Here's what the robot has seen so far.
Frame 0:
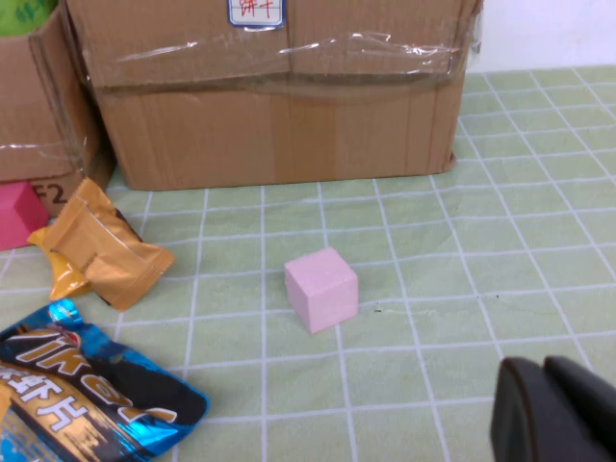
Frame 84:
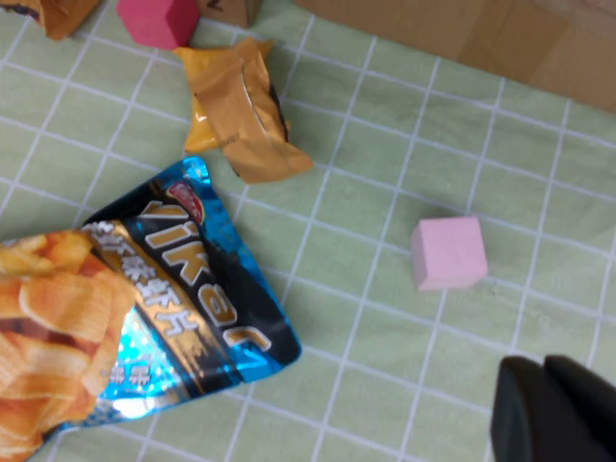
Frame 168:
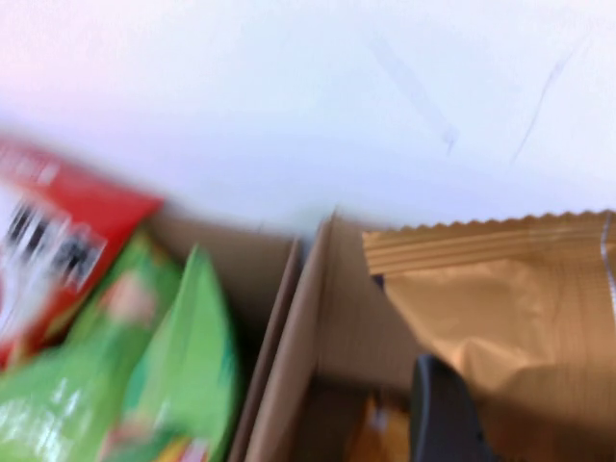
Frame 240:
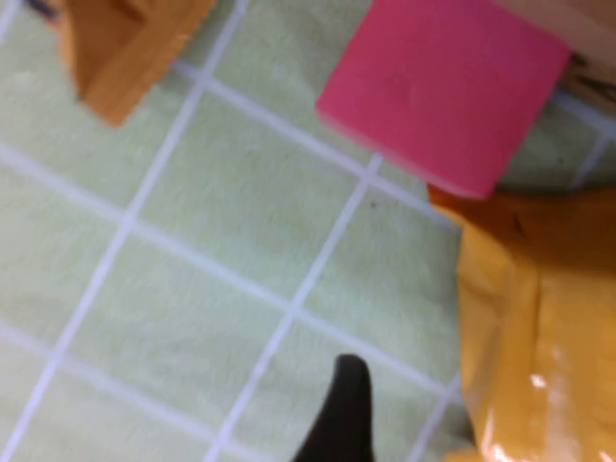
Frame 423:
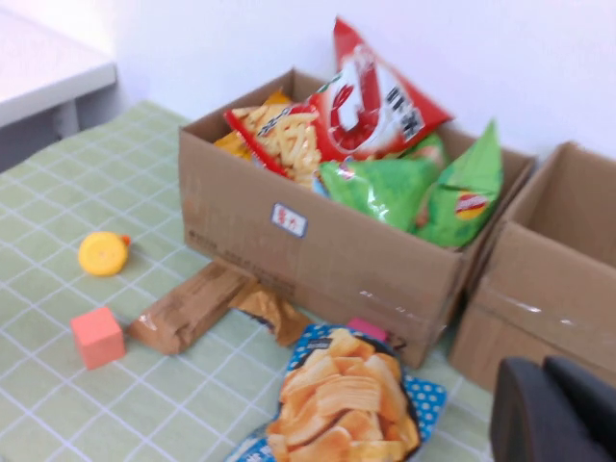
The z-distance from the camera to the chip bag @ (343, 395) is 464mm.
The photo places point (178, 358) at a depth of 554mm.
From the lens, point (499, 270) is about 481mm away.
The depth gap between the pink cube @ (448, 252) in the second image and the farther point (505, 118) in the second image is 69mm.
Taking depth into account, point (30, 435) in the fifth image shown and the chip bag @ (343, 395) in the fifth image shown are 258mm apart.
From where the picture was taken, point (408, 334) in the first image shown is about 382mm away.
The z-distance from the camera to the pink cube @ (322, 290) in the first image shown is 365mm.
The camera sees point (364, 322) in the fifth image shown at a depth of 563mm.
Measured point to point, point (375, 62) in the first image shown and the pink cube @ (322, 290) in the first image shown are 178mm apart.
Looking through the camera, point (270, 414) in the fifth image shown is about 521mm away.
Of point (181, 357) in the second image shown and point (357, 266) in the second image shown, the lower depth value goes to point (181, 357) in the second image shown.
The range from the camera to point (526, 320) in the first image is 387mm.
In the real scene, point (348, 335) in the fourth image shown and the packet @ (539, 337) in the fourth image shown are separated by 52mm, point to point.
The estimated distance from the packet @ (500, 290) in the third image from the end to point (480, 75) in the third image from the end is 212mm.
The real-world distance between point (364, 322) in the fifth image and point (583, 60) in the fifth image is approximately 318mm.
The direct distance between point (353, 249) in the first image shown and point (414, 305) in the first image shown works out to 70mm.
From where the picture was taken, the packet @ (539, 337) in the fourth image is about 130mm away.
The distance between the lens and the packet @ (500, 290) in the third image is 121mm.
